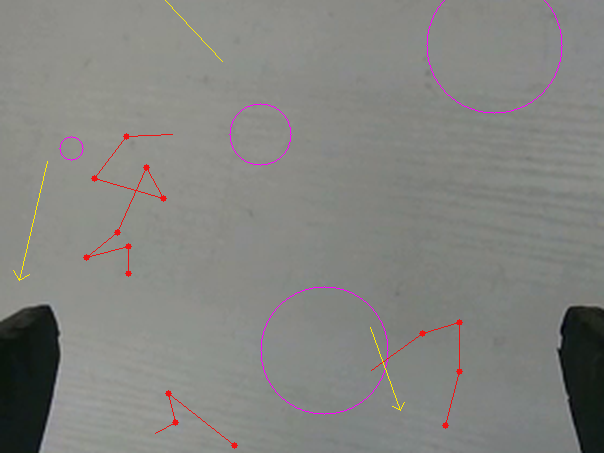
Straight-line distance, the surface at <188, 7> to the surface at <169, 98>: 0.04 m.
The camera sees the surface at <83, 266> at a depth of 0.34 m.
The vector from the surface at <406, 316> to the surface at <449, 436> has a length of 0.04 m.
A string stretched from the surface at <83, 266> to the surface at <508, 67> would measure 0.18 m.
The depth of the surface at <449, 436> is 0.30 m.
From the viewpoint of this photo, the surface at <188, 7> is 0.34 m away.
